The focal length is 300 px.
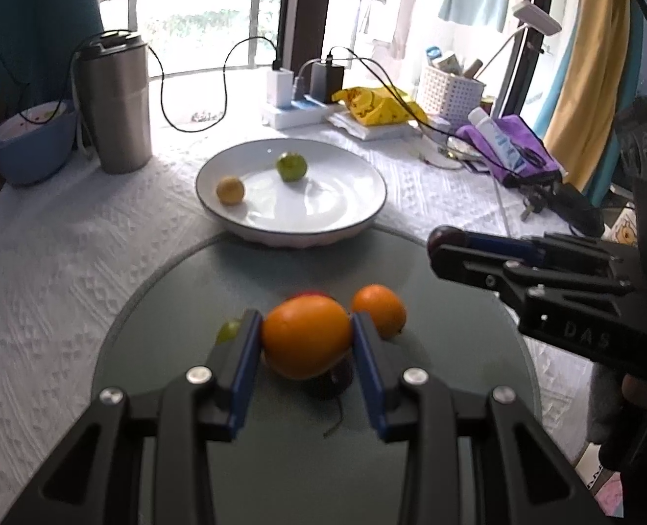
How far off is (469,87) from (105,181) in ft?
1.898

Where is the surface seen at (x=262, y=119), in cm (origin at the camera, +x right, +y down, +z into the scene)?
(-9.4, -22.4, 42.6)

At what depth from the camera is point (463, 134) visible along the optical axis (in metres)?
0.424

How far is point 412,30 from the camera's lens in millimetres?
1656

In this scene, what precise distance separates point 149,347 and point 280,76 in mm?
395

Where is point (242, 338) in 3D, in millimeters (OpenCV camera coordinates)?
(-27, 26, 97)

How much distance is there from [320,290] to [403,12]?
2309 mm

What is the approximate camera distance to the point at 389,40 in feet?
5.578

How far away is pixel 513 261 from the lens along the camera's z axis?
0.122m

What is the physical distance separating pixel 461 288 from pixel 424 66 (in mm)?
442

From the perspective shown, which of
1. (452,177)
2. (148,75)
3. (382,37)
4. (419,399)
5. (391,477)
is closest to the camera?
(419,399)

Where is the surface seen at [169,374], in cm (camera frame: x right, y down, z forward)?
(-9.2, 7.0, 15.5)

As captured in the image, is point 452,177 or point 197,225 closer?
point 197,225

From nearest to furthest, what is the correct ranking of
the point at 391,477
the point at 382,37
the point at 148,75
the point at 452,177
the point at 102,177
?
the point at 391,477 < the point at 148,75 < the point at 102,177 < the point at 452,177 < the point at 382,37

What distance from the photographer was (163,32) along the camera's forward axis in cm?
120.6

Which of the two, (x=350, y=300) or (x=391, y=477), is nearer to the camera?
(x=391, y=477)

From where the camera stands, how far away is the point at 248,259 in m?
0.229

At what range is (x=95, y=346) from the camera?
15.4cm

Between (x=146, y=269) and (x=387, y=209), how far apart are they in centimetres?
23.5

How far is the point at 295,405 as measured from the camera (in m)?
0.158

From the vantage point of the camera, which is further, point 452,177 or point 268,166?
point 452,177

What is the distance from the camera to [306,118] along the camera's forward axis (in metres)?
0.420

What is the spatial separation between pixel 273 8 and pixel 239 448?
2144mm
